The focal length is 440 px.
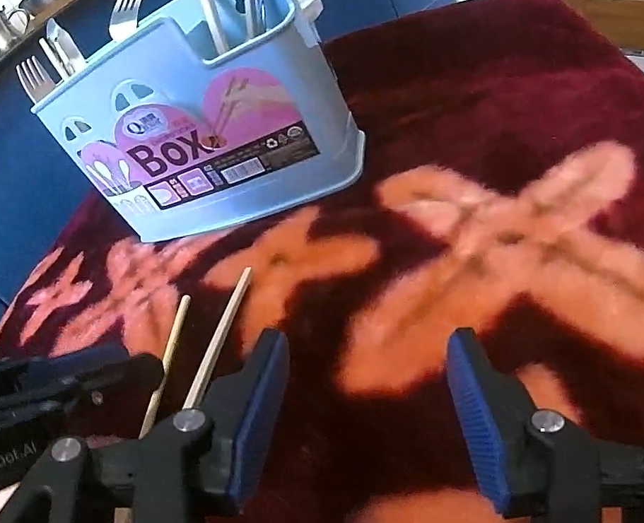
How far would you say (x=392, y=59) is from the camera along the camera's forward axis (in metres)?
0.359

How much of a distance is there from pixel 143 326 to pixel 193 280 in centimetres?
4.2

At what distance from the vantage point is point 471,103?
263 millimetres

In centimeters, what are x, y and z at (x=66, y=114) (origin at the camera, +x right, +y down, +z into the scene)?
(-17.0, -9.1, 23.7)

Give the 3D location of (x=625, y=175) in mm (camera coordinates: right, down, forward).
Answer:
(145, -39, 169)

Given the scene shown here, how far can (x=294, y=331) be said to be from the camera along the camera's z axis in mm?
190

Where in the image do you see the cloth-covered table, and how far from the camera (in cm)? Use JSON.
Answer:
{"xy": [611, 162], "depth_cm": 17.8}

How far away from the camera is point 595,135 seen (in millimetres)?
196

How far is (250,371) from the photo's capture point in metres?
0.102

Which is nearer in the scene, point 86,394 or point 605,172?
point 86,394

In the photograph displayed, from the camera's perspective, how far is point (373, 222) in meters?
0.217

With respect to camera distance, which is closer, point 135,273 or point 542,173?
point 542,173

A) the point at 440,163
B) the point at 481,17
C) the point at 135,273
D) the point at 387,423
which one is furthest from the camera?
the point at 481,17

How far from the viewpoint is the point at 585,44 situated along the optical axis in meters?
0.256

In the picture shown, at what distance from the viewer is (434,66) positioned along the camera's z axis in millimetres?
319

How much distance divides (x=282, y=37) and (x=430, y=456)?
0.198 meters

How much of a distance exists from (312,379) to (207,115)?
15.2 centimetres

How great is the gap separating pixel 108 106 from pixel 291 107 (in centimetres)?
11.3
